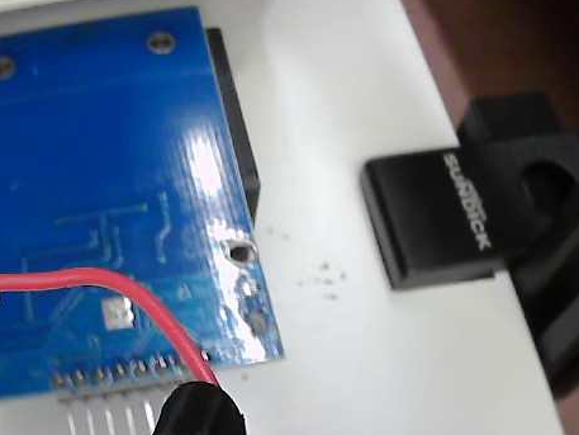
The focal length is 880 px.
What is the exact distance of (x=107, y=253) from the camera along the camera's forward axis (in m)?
0.222

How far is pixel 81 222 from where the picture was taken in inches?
8.90

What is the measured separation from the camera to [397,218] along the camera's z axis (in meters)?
0.307

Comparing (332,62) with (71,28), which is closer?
(71,28)

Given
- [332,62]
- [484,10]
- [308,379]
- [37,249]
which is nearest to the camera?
[37,249]

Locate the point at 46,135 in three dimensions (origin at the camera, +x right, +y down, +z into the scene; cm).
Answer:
(-6.9, -2.3, 23.9)

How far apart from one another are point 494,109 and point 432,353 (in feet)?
0.339

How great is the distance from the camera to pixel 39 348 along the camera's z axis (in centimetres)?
20.7

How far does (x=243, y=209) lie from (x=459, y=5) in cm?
58.7

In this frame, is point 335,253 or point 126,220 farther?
point 335,253

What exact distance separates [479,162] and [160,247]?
5.77 inches

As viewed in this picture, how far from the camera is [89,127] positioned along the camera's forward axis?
0.793ft

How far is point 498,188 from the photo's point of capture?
0.319 metres

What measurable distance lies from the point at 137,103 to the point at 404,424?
0.446ft

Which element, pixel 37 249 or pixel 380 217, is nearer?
pixel 37 249

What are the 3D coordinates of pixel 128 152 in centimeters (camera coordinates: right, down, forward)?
(-4.5, -1.8, 23.9)

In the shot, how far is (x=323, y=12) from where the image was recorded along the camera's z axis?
0.373 meters

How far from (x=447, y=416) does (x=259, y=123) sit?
0.133 meters

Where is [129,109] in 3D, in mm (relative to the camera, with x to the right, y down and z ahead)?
(-46, -31, 246)

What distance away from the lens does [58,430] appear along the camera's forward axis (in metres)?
0.261

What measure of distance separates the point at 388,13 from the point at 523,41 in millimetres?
417

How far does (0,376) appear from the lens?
20.2 cm

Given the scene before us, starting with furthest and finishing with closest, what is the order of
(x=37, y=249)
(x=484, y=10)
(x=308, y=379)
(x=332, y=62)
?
(x=484, y=10) > (x=332, y=62) > (x=308, y=379) > (x=37, y=249)
